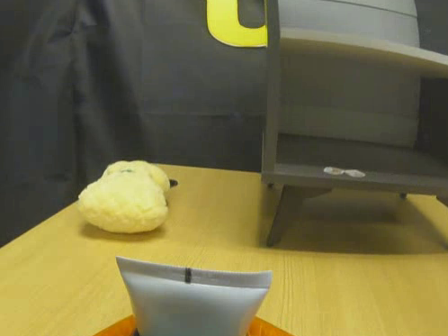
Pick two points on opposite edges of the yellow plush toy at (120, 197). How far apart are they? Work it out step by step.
Real size ~ 13.7 cm
Edges: (78, 197), (166, 197)
Size in pixels = 166 - 78 = 88 px
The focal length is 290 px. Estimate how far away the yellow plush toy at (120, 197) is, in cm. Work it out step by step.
Distance = focal length * real size / size in pixels = 290 * 13.7 / 88 = 45.1 cm
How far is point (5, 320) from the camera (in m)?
0.238
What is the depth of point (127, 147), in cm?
94.7
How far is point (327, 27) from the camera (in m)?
0.495
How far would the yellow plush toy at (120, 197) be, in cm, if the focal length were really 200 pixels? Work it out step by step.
Distance = focal length * real size / size in pixels = 200 * 13.7 / 88 = 31.1 cm
